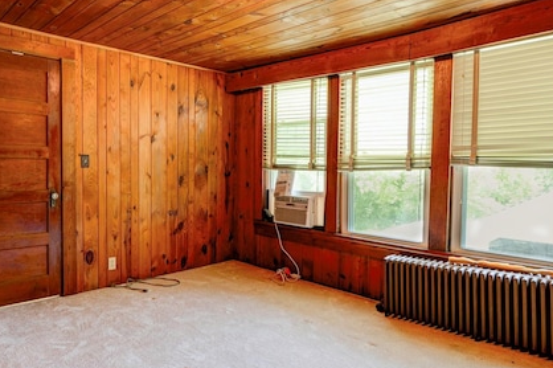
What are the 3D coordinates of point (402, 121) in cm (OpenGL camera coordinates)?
(108, 55, -353)

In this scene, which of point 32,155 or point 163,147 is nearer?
point 32,155

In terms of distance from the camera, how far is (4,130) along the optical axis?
3095 millimetres

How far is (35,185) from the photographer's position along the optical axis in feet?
10.8

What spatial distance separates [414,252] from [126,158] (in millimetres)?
2816

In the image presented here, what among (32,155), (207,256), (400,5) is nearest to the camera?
(400,5)

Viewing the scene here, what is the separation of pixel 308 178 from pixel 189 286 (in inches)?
65.8

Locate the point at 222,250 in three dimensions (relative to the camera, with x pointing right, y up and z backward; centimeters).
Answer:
(-68, -83, -489)

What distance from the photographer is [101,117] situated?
12.0 feet

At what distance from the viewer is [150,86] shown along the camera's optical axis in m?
4.02

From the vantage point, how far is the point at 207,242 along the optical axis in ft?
15.4

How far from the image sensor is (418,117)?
342 centimetres

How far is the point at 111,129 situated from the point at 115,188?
0.58 m

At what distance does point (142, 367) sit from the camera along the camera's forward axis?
231 centimetres

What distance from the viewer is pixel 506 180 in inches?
120

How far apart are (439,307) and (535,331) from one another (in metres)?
0.58

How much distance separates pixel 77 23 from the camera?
300 centimetres

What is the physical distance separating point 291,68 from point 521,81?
2.08 meters

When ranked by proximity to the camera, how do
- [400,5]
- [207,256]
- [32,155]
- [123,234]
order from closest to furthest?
[400,5], [32,155], [123,234], [207,256]

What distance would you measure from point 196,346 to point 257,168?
2.44 metres

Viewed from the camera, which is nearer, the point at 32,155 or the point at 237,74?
the point at 32,155

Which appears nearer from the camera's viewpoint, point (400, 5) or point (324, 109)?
point (400, 5)

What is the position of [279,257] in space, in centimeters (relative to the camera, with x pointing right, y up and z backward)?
(3, -82, -446)
